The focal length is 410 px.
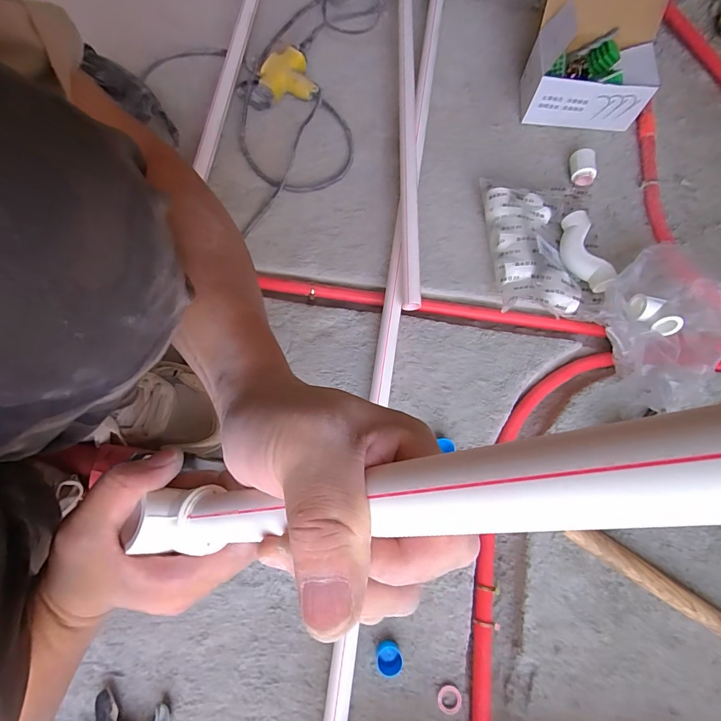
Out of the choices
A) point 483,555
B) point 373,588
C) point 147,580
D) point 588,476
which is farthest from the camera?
point 483,555

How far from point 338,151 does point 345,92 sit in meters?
0.14

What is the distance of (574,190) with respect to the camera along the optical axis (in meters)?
0.64

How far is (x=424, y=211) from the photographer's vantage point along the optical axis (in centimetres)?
64.3

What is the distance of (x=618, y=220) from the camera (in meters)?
0.63

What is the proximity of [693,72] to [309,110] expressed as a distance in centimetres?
69.4

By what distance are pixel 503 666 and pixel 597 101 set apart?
80.4 centimetres

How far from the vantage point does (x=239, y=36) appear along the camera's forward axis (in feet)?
2.82

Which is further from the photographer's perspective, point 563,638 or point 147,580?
point 563,638

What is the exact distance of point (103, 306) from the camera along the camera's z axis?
12.8 cm

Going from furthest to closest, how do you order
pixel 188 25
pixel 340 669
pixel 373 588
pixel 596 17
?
pixel 188 25 → pixel 596 17 → pixel 340 669 → pixel 373 588

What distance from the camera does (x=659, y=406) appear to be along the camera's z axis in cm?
49.9

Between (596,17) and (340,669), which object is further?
(596,17)

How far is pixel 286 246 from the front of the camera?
0.61 m

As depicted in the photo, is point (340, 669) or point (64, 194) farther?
point (340, 669)

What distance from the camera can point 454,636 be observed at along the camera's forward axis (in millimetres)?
457

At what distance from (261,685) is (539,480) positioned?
49.3 cm

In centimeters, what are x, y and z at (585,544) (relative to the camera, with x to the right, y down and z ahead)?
(26.3, 21.5, 47.3)

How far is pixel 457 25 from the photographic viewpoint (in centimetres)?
76.3

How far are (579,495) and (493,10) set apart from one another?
992 mm

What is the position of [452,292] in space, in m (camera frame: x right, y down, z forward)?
(0.136, -0.101, 0.602)

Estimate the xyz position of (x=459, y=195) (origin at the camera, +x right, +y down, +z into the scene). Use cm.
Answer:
(15.7, -26.3, 64.7)

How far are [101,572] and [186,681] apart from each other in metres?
0.34
